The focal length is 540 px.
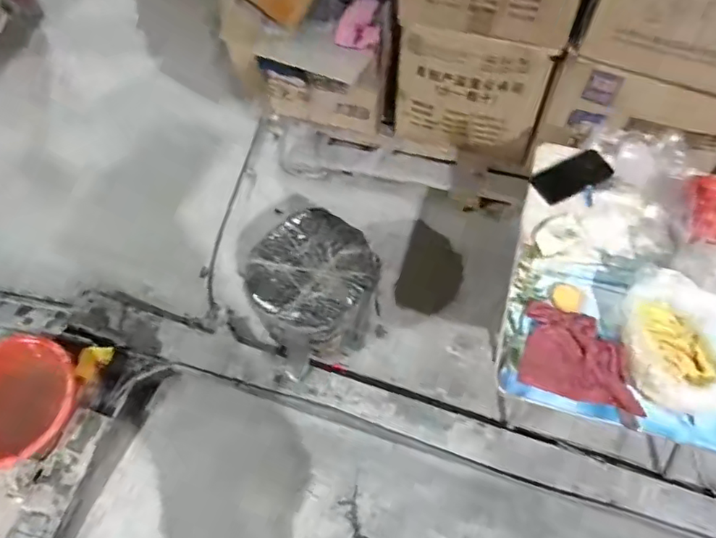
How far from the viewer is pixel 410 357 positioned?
150.1 centimetres

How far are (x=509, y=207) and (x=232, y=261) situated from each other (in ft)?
2.865

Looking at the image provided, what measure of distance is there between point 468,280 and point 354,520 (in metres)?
0.749

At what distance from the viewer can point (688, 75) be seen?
1202mm

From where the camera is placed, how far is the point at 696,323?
3.153 ft

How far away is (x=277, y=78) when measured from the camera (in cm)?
169.7

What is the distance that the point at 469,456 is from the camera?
1.360 metres

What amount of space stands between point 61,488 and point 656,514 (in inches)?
56.67

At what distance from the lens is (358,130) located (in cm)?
171.3

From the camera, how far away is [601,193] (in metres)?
1.125

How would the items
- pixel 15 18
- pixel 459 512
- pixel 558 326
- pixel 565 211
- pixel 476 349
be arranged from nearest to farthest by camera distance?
pixel 558 326
pixel 565 211
pixel 459 512
pixel 476 349
pixel 15 18

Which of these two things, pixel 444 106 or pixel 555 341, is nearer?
pixel 555 341

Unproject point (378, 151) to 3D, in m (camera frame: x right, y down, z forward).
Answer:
(0.067, -0.373, 1.714)

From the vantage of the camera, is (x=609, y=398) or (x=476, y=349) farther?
(x=476, y=349)

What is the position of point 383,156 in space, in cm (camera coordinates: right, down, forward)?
(8.0, -35.4, 171.1)

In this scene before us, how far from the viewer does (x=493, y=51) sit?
4.519 ft

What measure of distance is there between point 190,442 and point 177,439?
0.038m

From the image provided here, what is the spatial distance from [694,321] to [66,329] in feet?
5.250

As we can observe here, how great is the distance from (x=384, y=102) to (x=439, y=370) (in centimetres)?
80.6

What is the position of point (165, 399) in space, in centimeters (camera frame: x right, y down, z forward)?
(-51.7, 35.1, 144.9)

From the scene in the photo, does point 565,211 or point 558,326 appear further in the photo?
point 565,211

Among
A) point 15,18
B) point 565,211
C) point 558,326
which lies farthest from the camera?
point 15,18

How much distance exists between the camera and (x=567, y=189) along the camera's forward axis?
1.134 m
